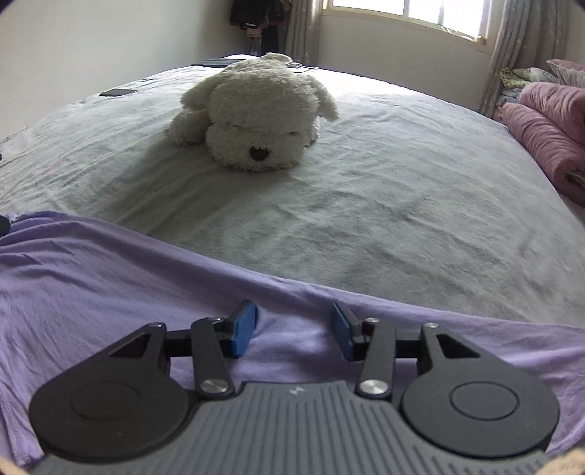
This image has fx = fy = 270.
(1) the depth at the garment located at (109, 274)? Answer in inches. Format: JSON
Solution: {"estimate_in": 6}
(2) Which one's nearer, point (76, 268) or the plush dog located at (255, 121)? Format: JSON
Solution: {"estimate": "point (76, 268)"}
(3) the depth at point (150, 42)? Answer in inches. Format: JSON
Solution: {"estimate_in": 50}
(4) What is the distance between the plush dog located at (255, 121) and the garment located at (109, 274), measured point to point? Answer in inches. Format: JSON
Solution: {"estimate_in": 8}
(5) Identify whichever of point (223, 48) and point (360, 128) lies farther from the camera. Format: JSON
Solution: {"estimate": "point (223, 48)"}
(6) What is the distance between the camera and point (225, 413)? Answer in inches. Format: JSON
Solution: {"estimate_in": 2}
